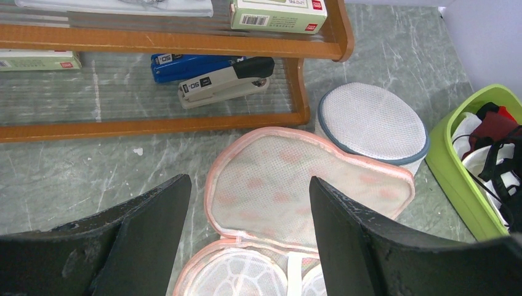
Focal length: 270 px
**Question:** If you counted objects on each side of the photo's vertical midline, which side's count, right or left, would include the laundry bag seen at (367,120)?
**Answer:** right

**Question:** If the wrist turned the camera toward the laundry bag seen at (367,120), would it be turning left or right?
**Answer:** right

